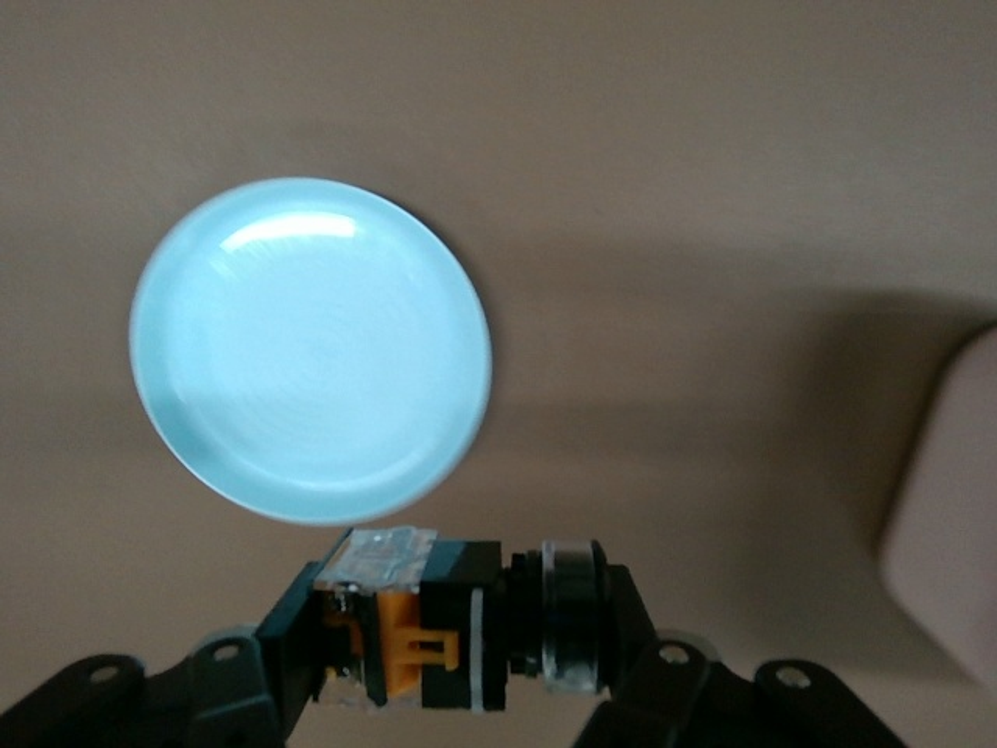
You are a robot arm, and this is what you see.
The real width of the light blue plate at pixel x=313, y=351 is roughly 18.7 centimeters.
The light blue plate at pixel x=313, y=351 appears at a camera distance of 33.0 centimeters.
